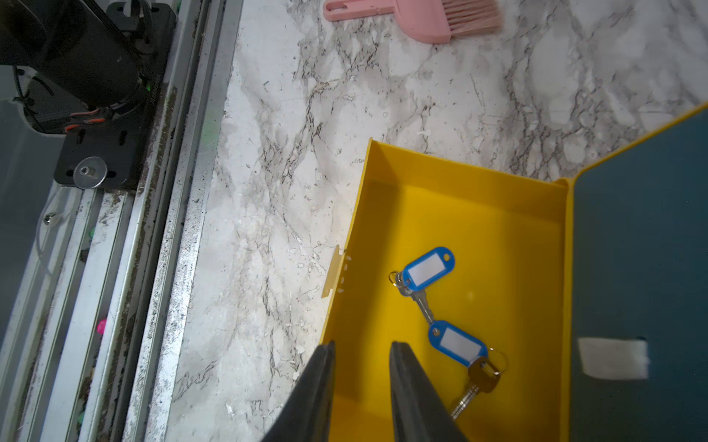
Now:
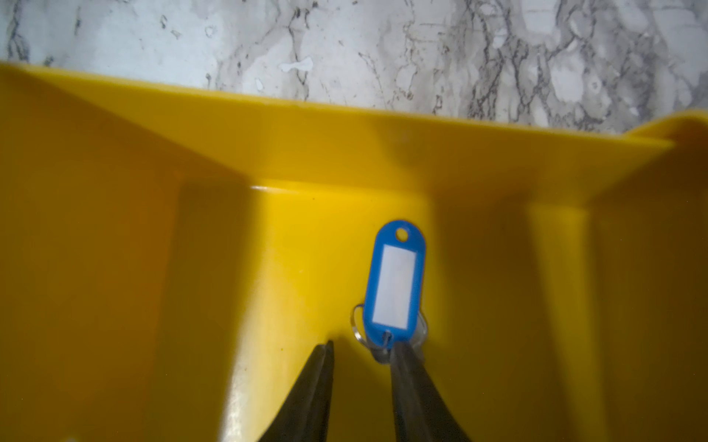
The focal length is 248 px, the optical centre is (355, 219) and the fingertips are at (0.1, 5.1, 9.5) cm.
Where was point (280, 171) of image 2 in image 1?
[414, 182]
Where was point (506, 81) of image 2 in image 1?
[535, 148]
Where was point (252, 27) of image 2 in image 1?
[404, 113]
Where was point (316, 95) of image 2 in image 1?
[431, 147]
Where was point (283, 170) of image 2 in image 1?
[415, 182]
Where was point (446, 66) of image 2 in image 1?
[500, 138]
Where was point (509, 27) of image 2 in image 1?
[540, 119]
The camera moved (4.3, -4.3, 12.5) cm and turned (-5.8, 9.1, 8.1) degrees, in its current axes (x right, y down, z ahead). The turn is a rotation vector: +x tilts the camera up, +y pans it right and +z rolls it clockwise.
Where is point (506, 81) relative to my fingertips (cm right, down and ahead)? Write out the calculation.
Same point in image 1: (535, 148)
Lens distortion: small
Corrected for the turn = (535, 148) rotated by (5.8, -9.1, -8.1) degrees = (474, 107)
Parallax in x = 474 − 506 = -32 px
Pixels from centre = 474 − 355 = 119 px
Depth = (focal length × move right − pixels from centre × move ahead) ÷ parallax = (248 × 4.3 − 119 × 12.5) ÷ (-32) = (1066.4 − 1487.5) ÷ (-32) = -421.1 ÷ (-32) = 13.2 cm
Right of the camera ≈ 8.1 cm
Down from the camera ≈ -6.9 cm
From the fingertips = (right, down, depth) − fingertips = (8.1, -6.9, 13.2) − (0.1, 5.1, 9.5) = (8.0, -12.0, 3.7) cm
Between the fingers? no
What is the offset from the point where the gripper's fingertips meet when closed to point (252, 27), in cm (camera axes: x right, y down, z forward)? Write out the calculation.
Same point in image 1: (404, 113)
Lens distortion: small
Corrected for the turn = (404, 113) rotated by (5.8, -9.1, -8.1) degrees = (348, 80)
Parallax in x = 348 − 252 = 96 px
Pixels from centre = 348 − 355 = -7 px
Depth = (focal length × move right − pixels from centre × move ahead) ÷ parallax = (248 × 4.3 − (-7) × 12.5) ÷ 96 = (1066.4 − (-87.5)) ÷ 96 = 1153.9 ÷ 96 = 12.0 cm
Right of the camera ≈ -5.0 cm
Down from the camera ≈ -8.7 cm
From the fingertips = (right, down, depth) − fingertips = (-5.0, -8.7, 12.0) − (0.1, 5.1, 9.5) = (-5.1, -13.8, 2.5) cm
Between the fingers? no
